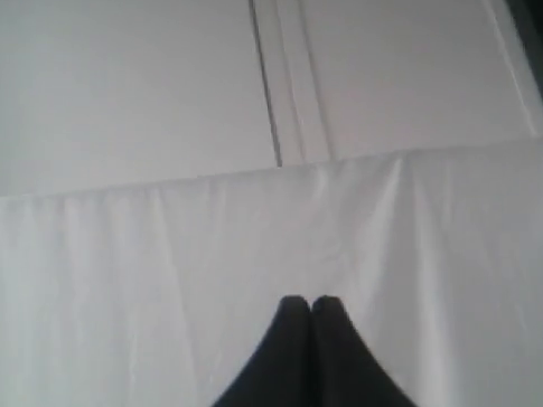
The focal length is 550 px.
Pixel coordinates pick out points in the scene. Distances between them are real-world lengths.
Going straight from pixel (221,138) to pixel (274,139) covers 6.7 centimetres.
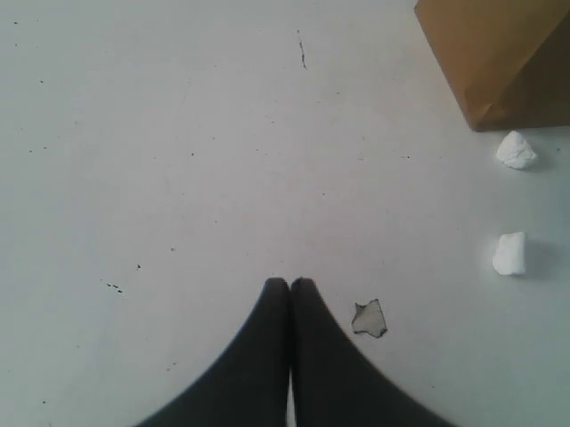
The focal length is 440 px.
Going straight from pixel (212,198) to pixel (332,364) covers 20.2 centimetres.
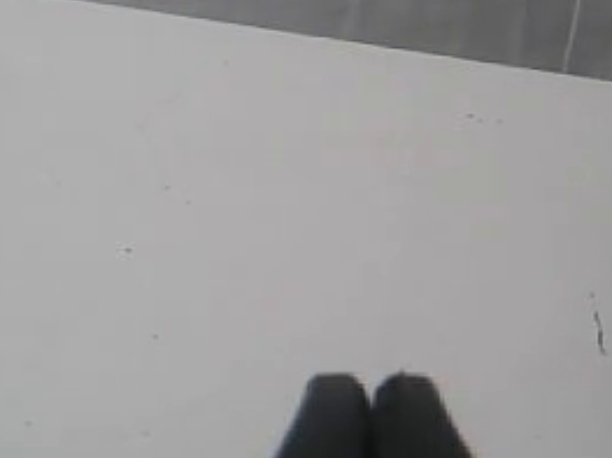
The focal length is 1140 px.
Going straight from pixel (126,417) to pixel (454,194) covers 22.4 centimetres.
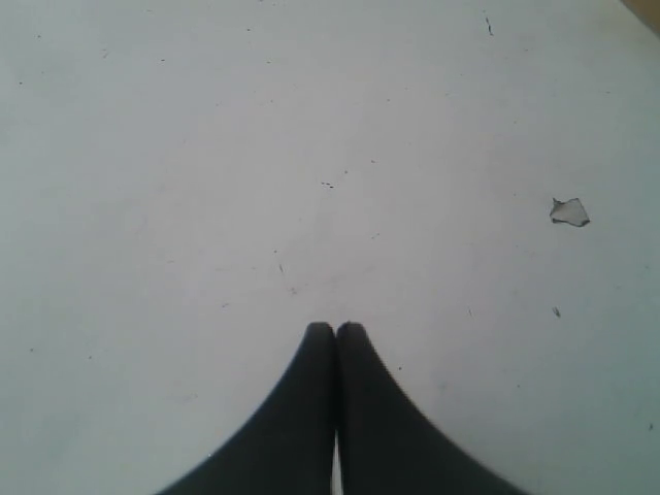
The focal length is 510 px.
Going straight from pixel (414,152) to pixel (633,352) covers 16.7 centimetres.
